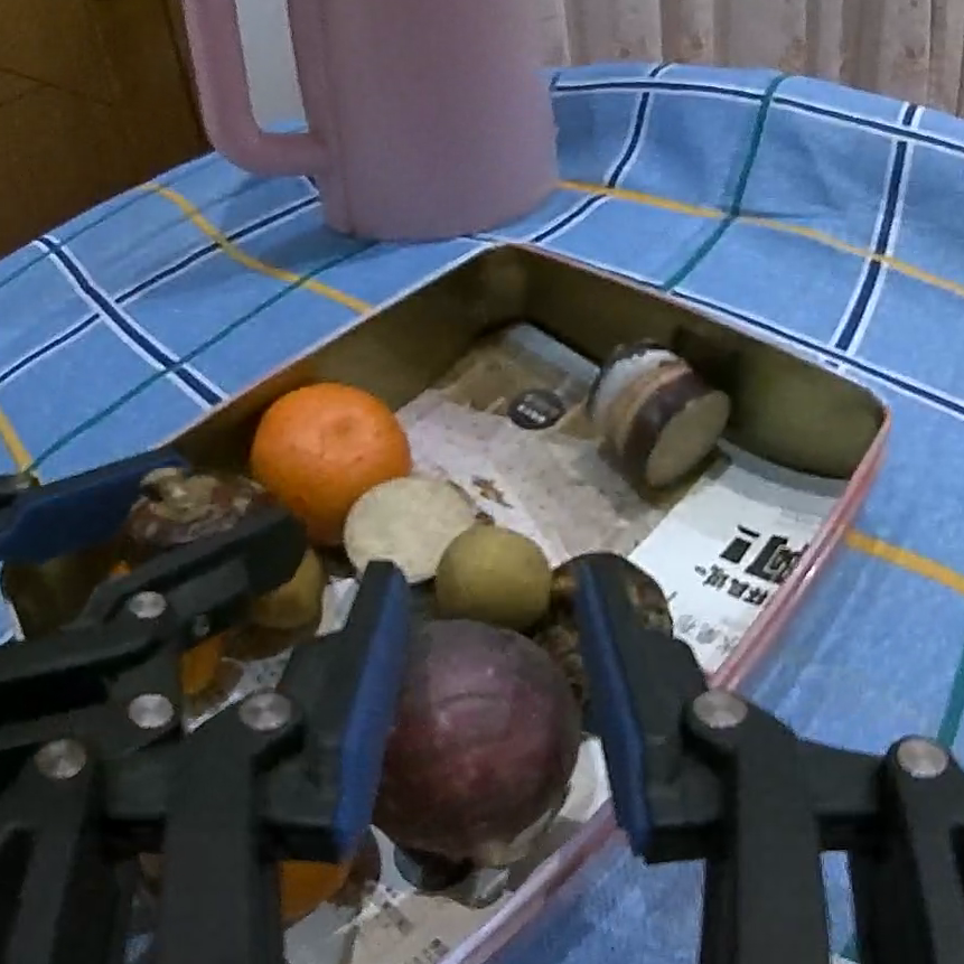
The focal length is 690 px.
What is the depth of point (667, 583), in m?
0.18
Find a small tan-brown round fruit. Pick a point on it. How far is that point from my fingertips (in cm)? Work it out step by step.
Where the fingertips would meet: at (491, 599), depth ≈ 12.9 cm
Small tan-brown round fruit: at (490, 571), depth ≈ 13.9 cm
Ahead = object depth − fingertip depth = 13.9 − 12.9 = 1.0 cm
Right of the fingertips ≈ 0.0 cm
Down from the fingertips ≈ -0.3 cm
Total distance = √(ahead² + right² + down²) = √(1.0² + 0.0² + (-0.3)²) = 1.0 cm
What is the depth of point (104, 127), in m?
0.83
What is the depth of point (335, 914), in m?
0.12
